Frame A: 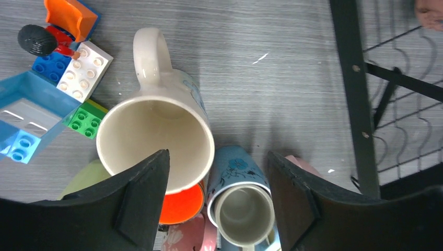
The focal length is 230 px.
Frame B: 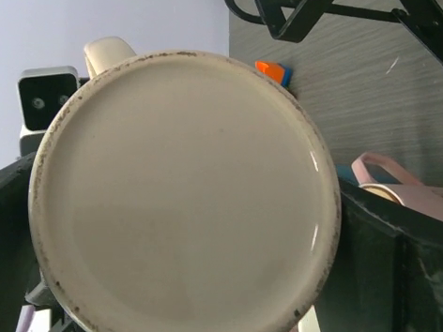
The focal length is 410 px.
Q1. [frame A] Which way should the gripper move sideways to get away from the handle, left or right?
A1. Right.

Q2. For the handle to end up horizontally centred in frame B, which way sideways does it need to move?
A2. Left.

